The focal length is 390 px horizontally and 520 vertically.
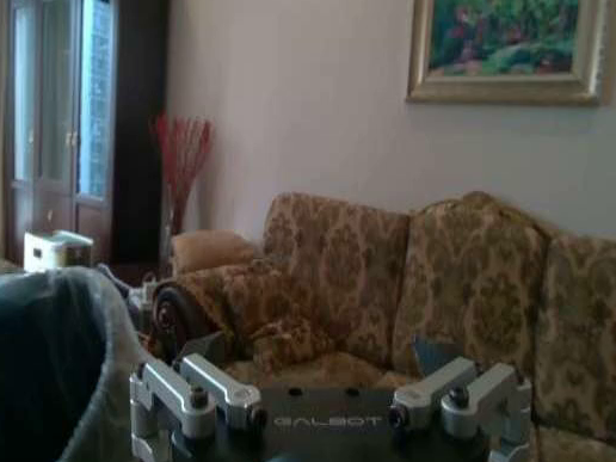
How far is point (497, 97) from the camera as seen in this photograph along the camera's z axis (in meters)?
1.794

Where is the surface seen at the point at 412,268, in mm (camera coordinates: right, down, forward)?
(456, 120, 1719)

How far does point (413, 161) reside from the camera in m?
2.000

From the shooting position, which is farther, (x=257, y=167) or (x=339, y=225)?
(x=257, y=167)

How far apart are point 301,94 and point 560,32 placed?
1.286 metres

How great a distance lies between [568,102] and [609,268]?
57.8cm

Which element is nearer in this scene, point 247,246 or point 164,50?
point 247,246

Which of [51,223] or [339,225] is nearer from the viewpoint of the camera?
[339,225]

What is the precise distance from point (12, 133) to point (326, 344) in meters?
3.126

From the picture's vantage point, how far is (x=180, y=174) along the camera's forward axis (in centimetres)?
255.5

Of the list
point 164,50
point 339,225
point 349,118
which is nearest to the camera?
point 339,225

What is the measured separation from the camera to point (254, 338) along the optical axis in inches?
61.73

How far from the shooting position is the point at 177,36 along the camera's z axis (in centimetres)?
276.5

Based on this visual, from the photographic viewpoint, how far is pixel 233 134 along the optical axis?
2550mm

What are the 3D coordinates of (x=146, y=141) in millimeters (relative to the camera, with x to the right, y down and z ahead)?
(-1162, -483, 2734)

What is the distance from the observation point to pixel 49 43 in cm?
289.1

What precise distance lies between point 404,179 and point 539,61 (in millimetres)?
703

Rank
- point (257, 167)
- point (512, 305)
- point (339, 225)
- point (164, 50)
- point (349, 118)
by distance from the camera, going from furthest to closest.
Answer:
point (164, 50) → point (257, 167) → point (349, 118) → point (339, 225) → point (512, 305)

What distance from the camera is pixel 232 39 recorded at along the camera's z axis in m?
2.529

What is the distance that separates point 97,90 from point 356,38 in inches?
71.88

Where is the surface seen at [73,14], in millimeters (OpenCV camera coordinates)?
(-1652, -1140, 2631)

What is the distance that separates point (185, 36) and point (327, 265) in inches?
68.76

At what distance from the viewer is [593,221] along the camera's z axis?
1.648 meters
